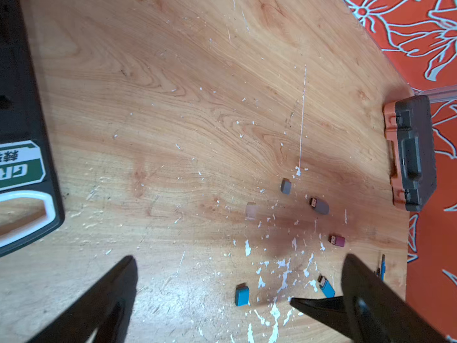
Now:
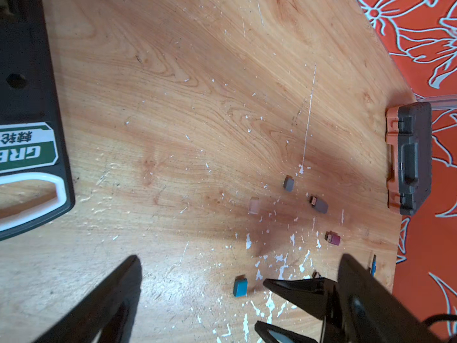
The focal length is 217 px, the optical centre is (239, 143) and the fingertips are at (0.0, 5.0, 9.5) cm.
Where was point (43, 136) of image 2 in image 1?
[29, 155]
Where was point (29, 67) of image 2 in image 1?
[13, 88]
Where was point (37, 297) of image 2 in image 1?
[30, 317]
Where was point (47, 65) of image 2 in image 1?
[31, 84]
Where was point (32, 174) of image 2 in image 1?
[19, 192]
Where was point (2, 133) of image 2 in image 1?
out of view
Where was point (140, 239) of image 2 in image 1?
[134, 251]
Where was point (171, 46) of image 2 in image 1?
[156, 58]
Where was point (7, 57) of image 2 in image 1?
out of view
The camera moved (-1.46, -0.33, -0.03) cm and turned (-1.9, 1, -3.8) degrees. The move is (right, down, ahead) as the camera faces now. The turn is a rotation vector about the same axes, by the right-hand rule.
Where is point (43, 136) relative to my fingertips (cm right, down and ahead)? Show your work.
Match in image 1: (29, 155)
Lens distortion: small
Without the rotation = (29, 155) rotated by (1.9, -1, 3.8) degrees = (21, 134)
Shift in x = 21 − 43 = -22 px
Pixels from centre = 21 − 239 = -218 px
Depth = (focal length × move right − pixels from centre × move ahead) ÷ shift = (217 × (-1.46) − (-218) × (-0.03)) ÷ (-22) = (-316.82 − 6.54) ÷ (-22) = -323.36 ÷ (-22) = 14.7 cm
Right of the camera = (x − centre x) × depth ÷ focal length = (43 − 239) × 14.7 ÷ 217 = -13.3 cm
Down from the camera = (y − centre y) × depth ÷ focal length = (136 − 143) × 14.7 ÷ 217 = -0.5 cm
Offset = (right, down, depth) − fingertips = (-13.3, -0.5, 14.7) − (0.0, 5.0, 9.5) = (-13.3, -5.5, 5.2) cm
Would closing now pinch that exact spot? no
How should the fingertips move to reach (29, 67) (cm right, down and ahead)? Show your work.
Match in image 1: (13, 88)
Lens distortion: small
Without the rotation = (13, 88) rotated by (1.9, -1, 3.8) degrees = (7, 64)
Shift in x = 7 − 29 = -22 px
Pixels from centre = 7 − 239 = -232 px
Depth = (focal length × move right − pixels from centre × move ahead) ÷ shift = (217 × (-1.46) − (-232) × (-0.03)) ÷ (-22) = (-316.82 − 6.96) ÷ (-22) = -323.78 ÷ (-22) = 14.7 cm
Right of the camera ≈ -14.3 cm
Down from the camera ≈ -4.8 cm
Offset = (right, down, depth) − fingertips = (-14.3, -4.8, 14.7) − (0.0, 5.0, 9.5) = (-14.3, -9.8, 5.2) cm
Would closing now pinch that exact spot? no
